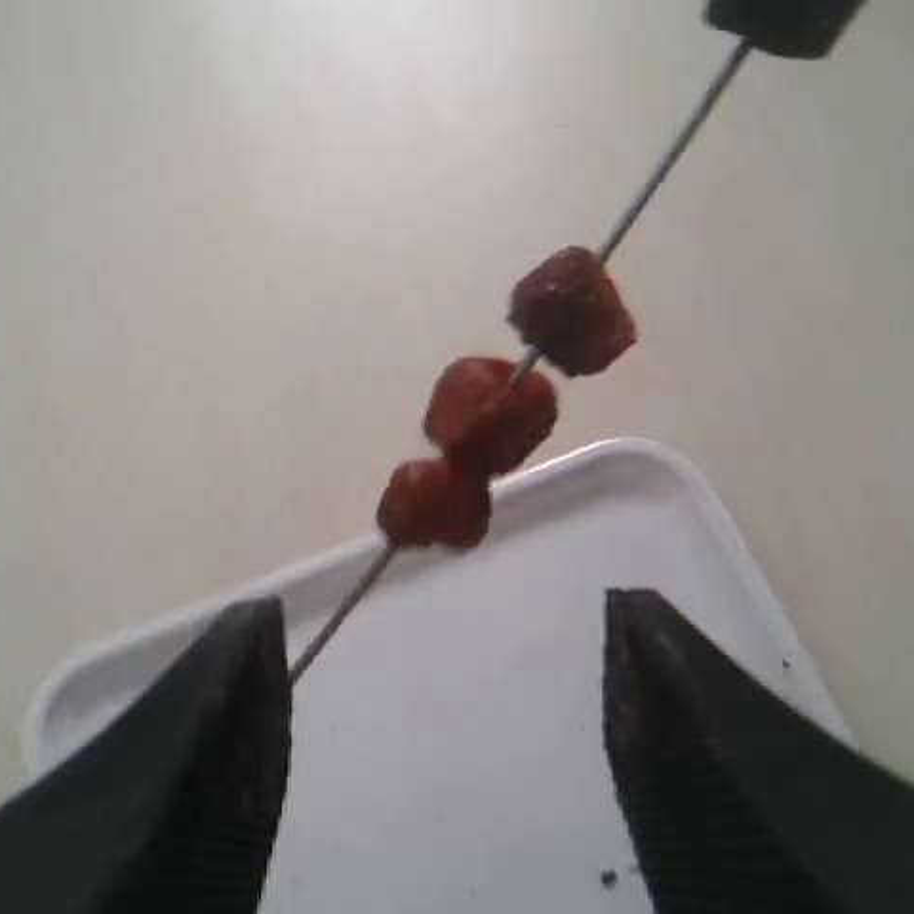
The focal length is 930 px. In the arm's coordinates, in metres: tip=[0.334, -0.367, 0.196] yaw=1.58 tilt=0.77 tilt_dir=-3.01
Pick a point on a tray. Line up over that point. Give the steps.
Tray: pixel (452, 789)
Going straight down, the gripper lands at: (506, 760)
Gap right in the picture ≈ -0.018 m
Gap up in the picture ≈ -0.009 m
Picture right, in the arm's axes = (cos(yaw), sin(yaw)) = (cos(1.58), sin(1.58)) = (-0.009, 1.000)
Picture up, in the arm's axes = (-sin(yaw), cos(yaw)) = (-1.000, -0.009)
Move = gap right · picture right + gap up · picture up = -0.018 · (-0.009, 1.000) + (-0.009) · (-1.000, -0.009) = (0.009, -0.018) m
New position = tip + move = (0.334, -0.367) + (0.009, -0.018) = (0.343, -0.385) m
Length of the move = √(0.009² + (-0.018)²) = 0.02012 m
Lined up before moving (within 0.02 m)? 0.02012 ≥ 0.02, so no
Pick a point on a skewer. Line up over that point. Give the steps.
Skewer: pixel (353, 595)
Going straight down, the gripper lands at: (506, 760)
Gap right in the picture ≈ -0.053 m
Gap up in the picture ≈ 0.055 m
Picture right, in the arm's axes = (cos(yaw), sin(yaw)) = (cos(1.58), sin(1.58)) = (-0.009, 1.000)
Picture up, in the arm's axes = (-sin(yaw), cos(yaw)) = (-1.000, -0.009)
Move = gap right · picture right + gap up · picture up = -0.053 · (-0.009, 1.000) + 0.055 · (-1.000, -0.009) = (-0.055, -0.053) m
New position = tip + move = (0.334, -0.367) + (-0.055, -0.053) = (0.279, -0.420) m
Length of the move = √((-0.055)² + (-0.053)²) = 0.076 m
Lined up before moving (within 0.02 m)? 0.076 ≥ 0.02, so no
